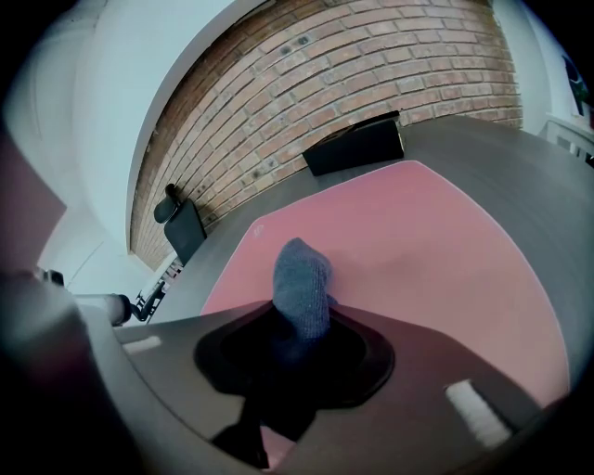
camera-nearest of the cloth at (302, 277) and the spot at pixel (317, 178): cloth at (302, 277)
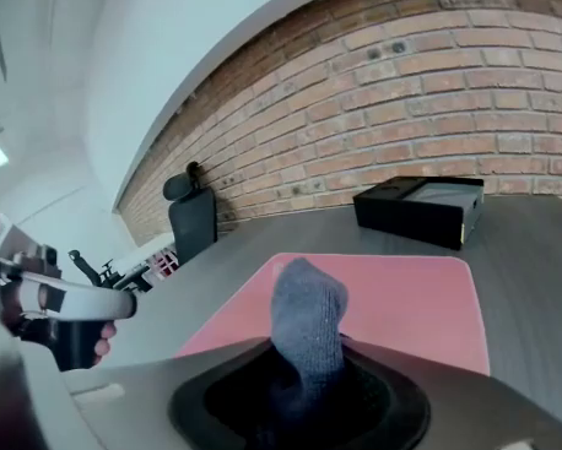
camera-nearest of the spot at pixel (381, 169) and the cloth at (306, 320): cloth at (306, 320)
